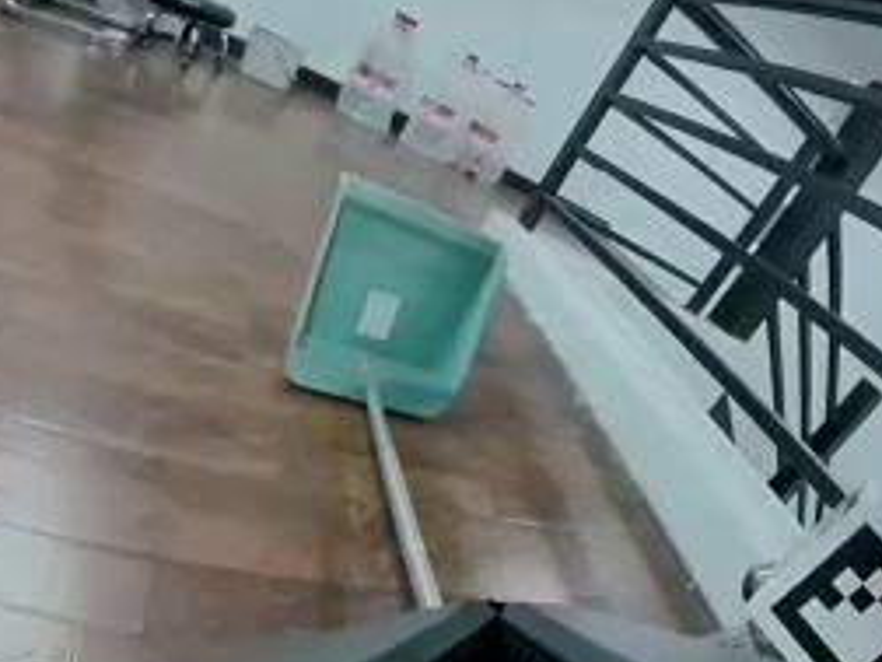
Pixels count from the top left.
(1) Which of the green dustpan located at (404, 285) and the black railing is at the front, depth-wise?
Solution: The green dustpan, it seems.
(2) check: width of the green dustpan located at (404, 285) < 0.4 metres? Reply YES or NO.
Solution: YES
